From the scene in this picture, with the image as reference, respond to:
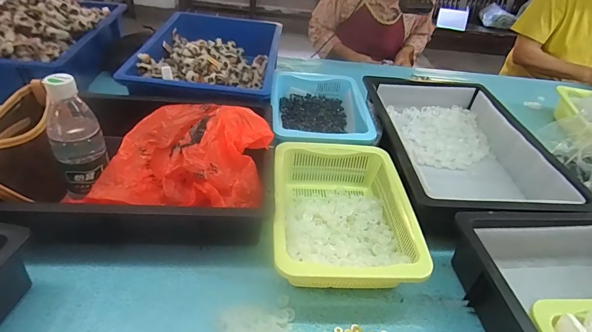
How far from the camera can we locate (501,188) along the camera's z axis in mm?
729

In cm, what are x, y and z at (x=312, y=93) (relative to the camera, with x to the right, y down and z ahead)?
(4.1, -18.5, 90.5)

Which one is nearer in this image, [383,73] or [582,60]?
[383,73]

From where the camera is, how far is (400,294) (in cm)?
51.0

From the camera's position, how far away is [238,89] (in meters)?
0.75

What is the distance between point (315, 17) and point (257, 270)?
122.1 cm

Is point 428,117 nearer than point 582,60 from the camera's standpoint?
Yes

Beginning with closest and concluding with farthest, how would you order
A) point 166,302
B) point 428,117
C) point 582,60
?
1. point 166,302
2. point 428,117
3. point 582,60

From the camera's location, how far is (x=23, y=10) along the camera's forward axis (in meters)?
0.90

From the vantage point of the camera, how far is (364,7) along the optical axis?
134.8cm

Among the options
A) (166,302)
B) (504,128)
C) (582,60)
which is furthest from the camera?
(582,60)

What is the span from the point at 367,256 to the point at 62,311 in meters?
0.40

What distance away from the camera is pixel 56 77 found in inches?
17.22

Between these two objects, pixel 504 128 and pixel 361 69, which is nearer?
pixel 504 128

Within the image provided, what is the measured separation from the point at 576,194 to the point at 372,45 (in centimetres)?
101.6

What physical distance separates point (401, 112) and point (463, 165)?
22.6 centimetres

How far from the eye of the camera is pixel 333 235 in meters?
0.56

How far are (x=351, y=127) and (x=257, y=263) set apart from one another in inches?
16.47

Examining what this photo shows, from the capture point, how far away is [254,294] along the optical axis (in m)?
0.48

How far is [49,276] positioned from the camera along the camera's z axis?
0.46 metres

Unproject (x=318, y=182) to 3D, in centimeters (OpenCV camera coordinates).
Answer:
(4.4, 3.1, 68.6)

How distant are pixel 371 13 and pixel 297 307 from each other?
120.2 centimetres

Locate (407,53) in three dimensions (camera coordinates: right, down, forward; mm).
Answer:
(458, -464, 1461)
